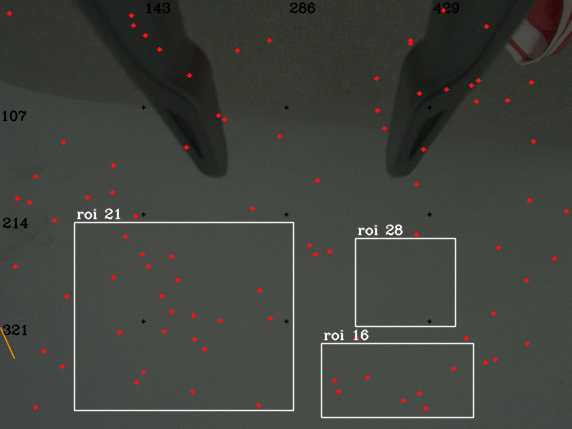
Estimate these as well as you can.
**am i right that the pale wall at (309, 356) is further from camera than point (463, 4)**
Yes.

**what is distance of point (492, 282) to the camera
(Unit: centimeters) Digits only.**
55.5

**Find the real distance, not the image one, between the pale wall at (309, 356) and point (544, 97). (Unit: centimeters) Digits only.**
39.2

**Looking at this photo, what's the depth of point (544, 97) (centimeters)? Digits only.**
32.9

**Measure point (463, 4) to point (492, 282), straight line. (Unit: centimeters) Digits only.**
57.4

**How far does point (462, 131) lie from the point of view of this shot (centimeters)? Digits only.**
41.4

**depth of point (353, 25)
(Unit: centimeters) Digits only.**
27.3

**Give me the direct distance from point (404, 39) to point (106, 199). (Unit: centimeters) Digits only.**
45.3

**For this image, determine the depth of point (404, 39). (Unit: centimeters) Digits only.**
27.9

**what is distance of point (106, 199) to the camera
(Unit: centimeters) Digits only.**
56.8

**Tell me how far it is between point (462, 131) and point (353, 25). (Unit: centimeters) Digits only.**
20.5

